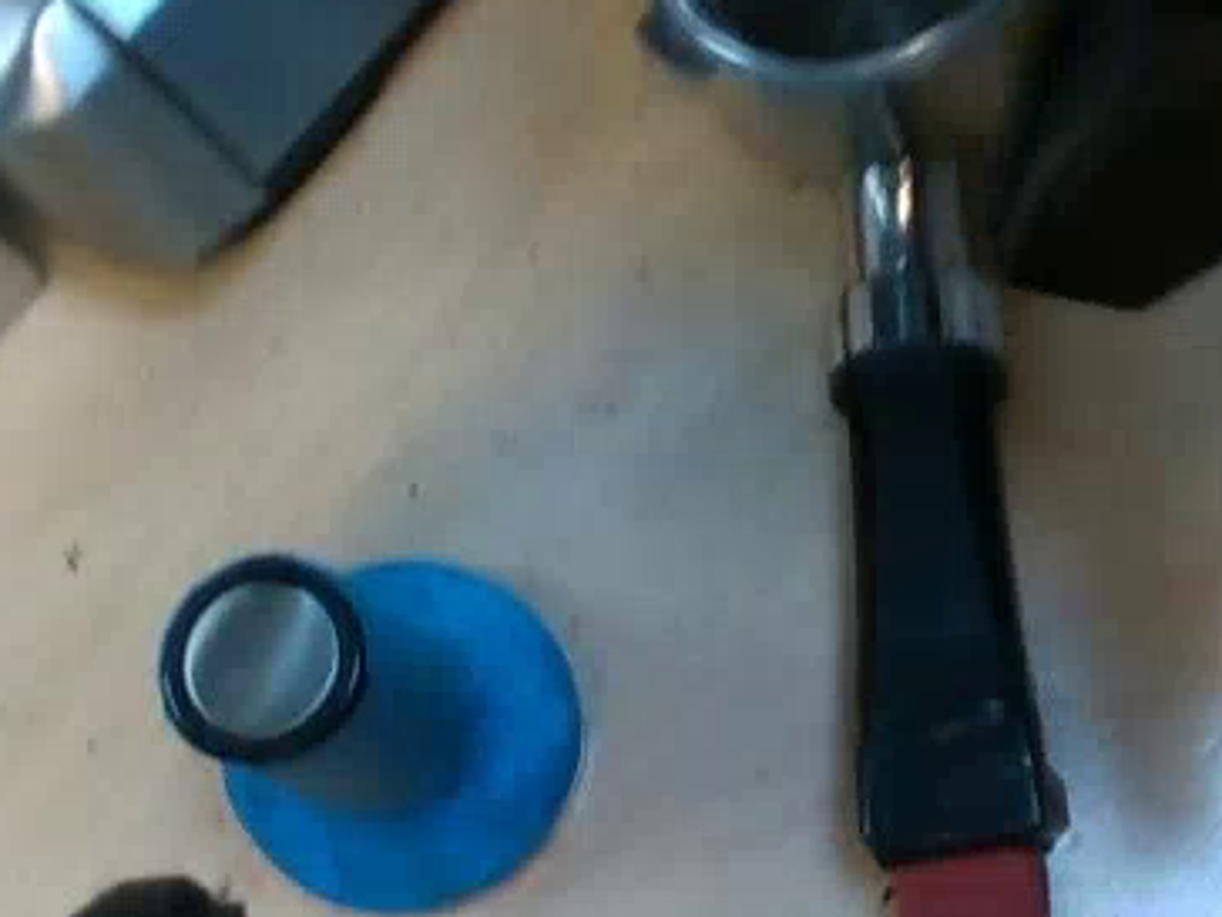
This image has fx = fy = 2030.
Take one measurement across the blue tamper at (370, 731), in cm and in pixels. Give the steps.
Actual size ≈ 4.9 cm
Edge pixels: (366, 911), (374, 562)
Size in the image = √((374 − 366)² + (911 − 562)²) = 349 px
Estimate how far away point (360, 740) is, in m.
0.238
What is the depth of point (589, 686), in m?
0.297
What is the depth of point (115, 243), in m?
0.296
